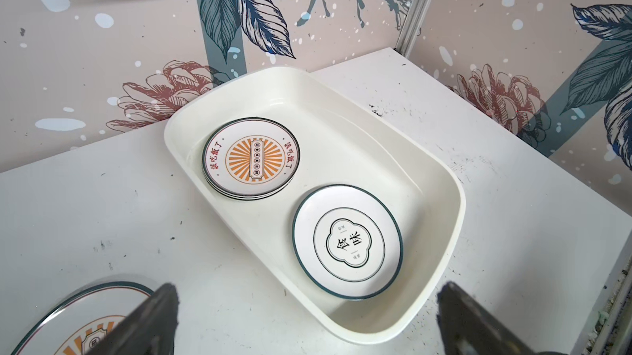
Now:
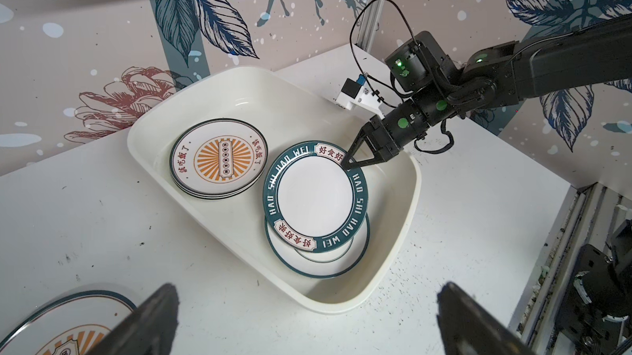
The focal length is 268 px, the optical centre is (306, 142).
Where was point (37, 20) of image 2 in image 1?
[90, 10]
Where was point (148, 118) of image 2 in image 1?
[185, 112]
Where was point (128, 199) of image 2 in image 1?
[161, 191]
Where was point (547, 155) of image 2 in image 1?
[608, 184]
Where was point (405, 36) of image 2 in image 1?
[449, 43]
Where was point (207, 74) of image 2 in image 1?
[244, 72]
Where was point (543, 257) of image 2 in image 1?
[601, 301]
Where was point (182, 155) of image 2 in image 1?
[214, 152]
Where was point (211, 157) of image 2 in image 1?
[242, 156]
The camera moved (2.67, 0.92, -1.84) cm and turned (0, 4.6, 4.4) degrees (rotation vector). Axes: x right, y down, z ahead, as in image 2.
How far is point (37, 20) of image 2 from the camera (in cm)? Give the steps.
Match in image 1: (90, 10)
Lens distortion: small, but non-square pixels can throw off triangulation
Estimated depth: about 40.4 cm
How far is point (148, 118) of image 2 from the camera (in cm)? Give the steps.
Match in image 1: (185, 112)
Lens distortion: small
Corrected for the turn = (185, 112) rotated by (0, -4.6, -4.4) degrees = (156, 121)
Parallax in x = 156 - 148 = 8 px, too small to triangulate
Estimated depth: about 47.8 cm
